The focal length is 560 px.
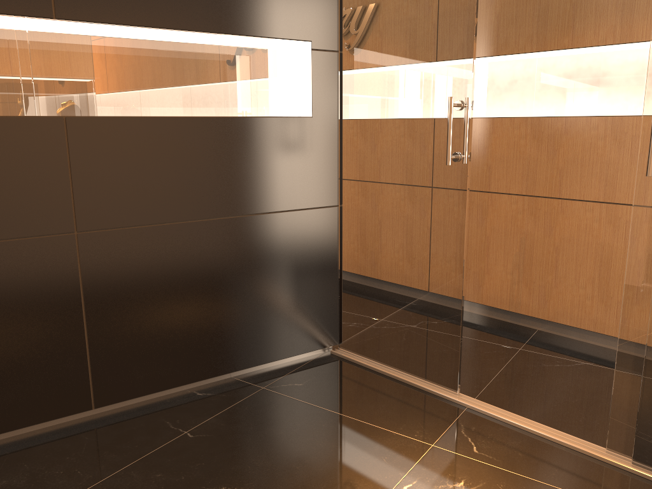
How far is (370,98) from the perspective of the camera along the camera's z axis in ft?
10.1

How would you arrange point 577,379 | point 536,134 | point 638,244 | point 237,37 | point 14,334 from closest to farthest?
point 638,244, point 14,334, point 237,37, point 577,379, point 536,134

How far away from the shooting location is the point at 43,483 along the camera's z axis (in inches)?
89.7

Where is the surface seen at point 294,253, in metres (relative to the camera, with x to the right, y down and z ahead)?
(-0.18, 0.05, 3.25)

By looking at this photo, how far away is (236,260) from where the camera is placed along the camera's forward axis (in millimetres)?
3055

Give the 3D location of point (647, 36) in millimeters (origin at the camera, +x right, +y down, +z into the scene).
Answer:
(1792, -1157, 3144)

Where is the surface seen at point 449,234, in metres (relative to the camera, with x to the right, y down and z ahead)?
(0.62, -0.05, 2.83)

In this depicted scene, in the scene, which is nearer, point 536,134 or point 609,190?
point 609,190

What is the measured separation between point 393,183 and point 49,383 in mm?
1959

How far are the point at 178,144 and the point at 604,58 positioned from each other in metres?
2.50

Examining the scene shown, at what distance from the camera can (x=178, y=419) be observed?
2.77 m

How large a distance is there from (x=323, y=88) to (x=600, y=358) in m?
2.32

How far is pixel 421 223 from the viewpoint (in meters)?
2.95

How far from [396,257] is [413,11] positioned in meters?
1.26

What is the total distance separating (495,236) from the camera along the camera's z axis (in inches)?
158

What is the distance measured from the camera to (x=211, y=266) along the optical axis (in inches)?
117

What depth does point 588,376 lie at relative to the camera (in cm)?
321

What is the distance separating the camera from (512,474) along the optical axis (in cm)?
232

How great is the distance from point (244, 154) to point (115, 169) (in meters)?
0.66

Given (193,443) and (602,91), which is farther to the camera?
(602,91)

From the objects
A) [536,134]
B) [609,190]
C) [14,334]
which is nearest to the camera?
[14,334]

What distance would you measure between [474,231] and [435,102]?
1566 mm
